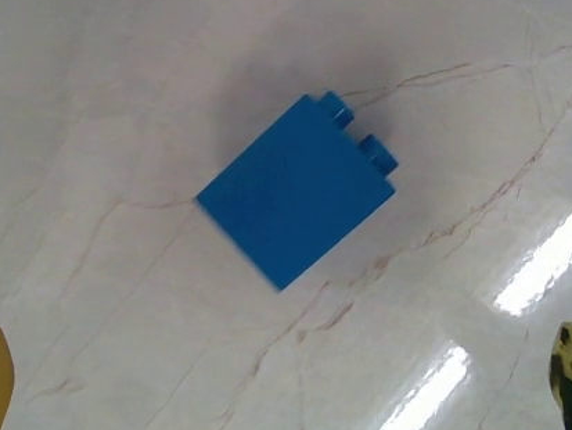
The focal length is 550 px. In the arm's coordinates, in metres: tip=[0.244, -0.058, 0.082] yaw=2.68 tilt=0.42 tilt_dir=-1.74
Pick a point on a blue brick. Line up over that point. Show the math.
Blue brick: pixel (298, 187)
Going straight down, the gripper lands at: (299, 282)
Offset right in the image ≈ 0.000 m
Offset up in the image ≈ 0.024 m
Image right, in the arm's axes = (cos(yaw), sin(yaw)) = (cos(2.68), sin(2.68)) = (-0.895, 0.445)
Image up, in the arm's axes = (-sin(yaw), cos(yaw)) = (-0.445, -0.895)
Move = offset right * image right + offset up * image up = 0.000 * (-0.895, 0.445) + 0.024 * (-0.445, -0.895) = (-0.011, -0.021) m
Target = tip + move = (0.244, -0.058) + (-0.011, -0.021) = (0.233, -0.079) m
Length of the move = sqrt((-0.011)^2 + (-0.021)^2) = 0.024 m
Lined up before moving (within 0.02 m)? 0.024 >= 0.02, so no
